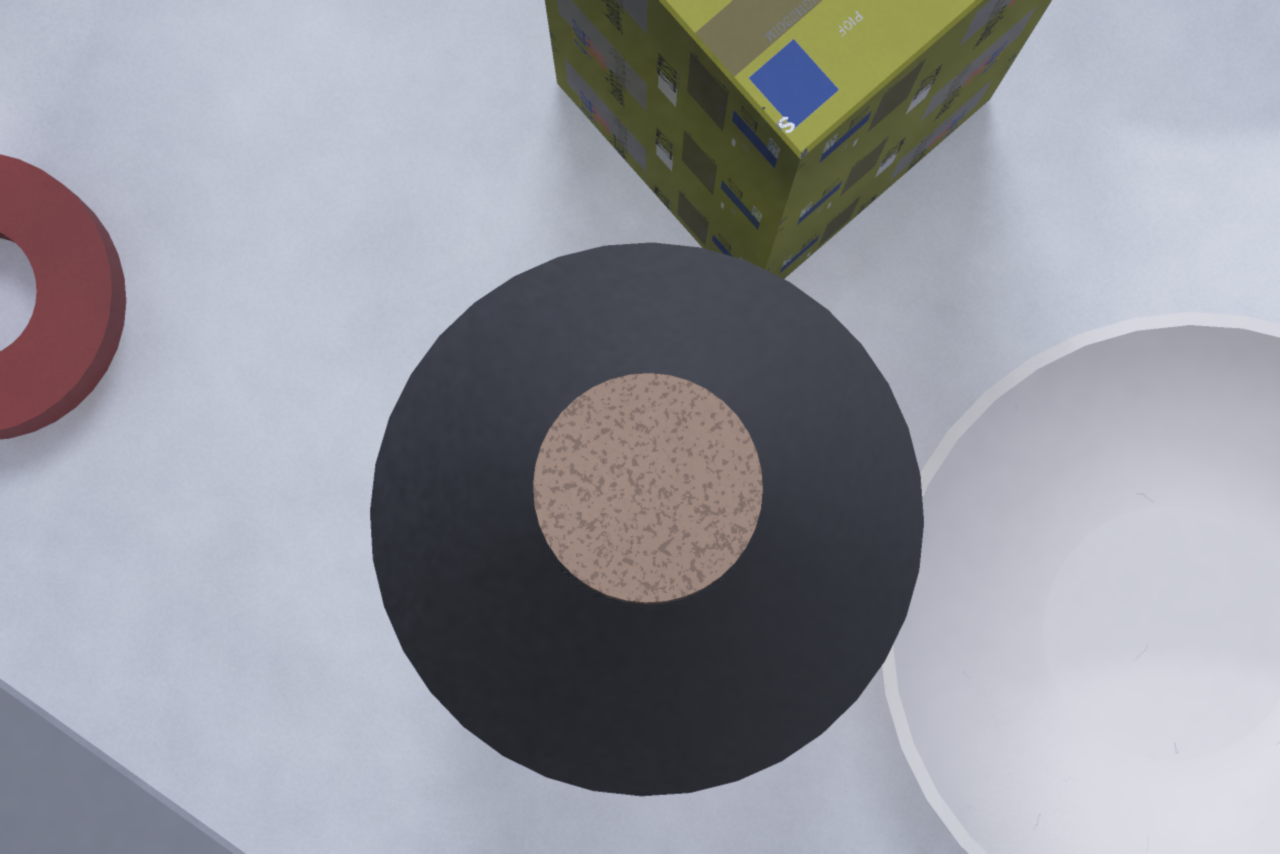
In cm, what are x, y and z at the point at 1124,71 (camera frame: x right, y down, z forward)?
(11.9, -8.7, 68.5)

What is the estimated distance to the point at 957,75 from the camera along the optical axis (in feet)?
1.853

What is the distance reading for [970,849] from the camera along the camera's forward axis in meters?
0.629

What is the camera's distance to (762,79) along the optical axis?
0.480 metres

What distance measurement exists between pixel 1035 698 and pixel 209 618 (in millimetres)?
199

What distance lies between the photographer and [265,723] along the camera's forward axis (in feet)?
2.207

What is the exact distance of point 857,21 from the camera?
0.480 metres

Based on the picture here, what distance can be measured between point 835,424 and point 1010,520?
25.3 cm

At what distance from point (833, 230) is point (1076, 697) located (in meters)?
0.126

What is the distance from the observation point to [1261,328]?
2.096ft

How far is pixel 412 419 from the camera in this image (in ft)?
1.433

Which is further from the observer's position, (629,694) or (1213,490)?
(1213,490)

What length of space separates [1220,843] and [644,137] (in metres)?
0.214

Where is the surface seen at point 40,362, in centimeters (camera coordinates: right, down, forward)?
(-14.2, -1.5, 66.1)

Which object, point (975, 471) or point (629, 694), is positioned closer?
point (629, 694)

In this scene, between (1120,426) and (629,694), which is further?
(1120,426)

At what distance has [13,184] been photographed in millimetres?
664
